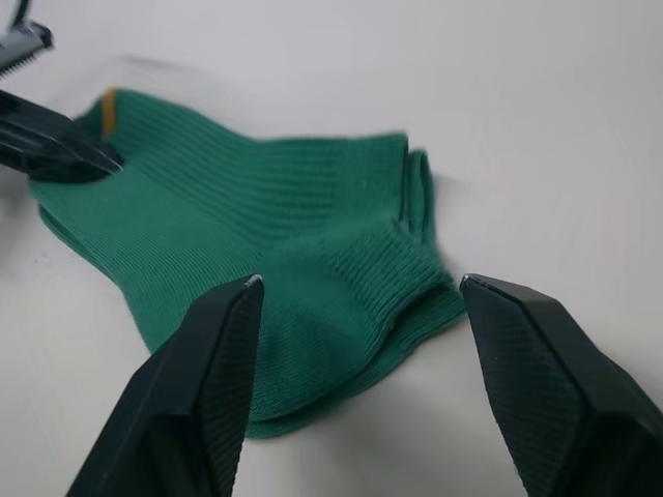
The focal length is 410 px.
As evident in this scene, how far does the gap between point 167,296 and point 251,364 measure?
0.279 ft

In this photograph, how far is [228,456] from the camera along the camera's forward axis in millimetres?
70

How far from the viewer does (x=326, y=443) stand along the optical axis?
4.20 inches

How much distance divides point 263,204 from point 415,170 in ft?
0.202

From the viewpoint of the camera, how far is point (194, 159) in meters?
0.190

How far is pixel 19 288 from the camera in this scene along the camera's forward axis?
0.190 metres

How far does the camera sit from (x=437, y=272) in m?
0.115

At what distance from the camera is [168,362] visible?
0.064 m

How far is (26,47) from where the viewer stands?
0.216 metres

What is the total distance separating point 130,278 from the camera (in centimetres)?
16.8

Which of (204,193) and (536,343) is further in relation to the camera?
(204,193)

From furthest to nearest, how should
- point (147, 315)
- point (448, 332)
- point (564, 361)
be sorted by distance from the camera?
1. point (147, 315)
2. point (448, 332)
3. point (564, 361)

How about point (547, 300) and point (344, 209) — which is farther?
point (344, 209)

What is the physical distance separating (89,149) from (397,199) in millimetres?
152

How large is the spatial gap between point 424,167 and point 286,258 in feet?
0.192

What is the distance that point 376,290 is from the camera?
0.396 feet

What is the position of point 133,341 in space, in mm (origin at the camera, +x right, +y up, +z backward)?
(-71, -34, -146)

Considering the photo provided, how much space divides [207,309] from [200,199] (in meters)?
0.119

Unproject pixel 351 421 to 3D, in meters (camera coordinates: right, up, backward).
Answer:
(0.006, -0.047, -0.108)

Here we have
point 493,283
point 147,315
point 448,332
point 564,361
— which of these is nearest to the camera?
point 564,361

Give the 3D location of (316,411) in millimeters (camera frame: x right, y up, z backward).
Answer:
(-4, -45, -112)

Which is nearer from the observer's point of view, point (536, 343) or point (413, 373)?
point (536, 343)
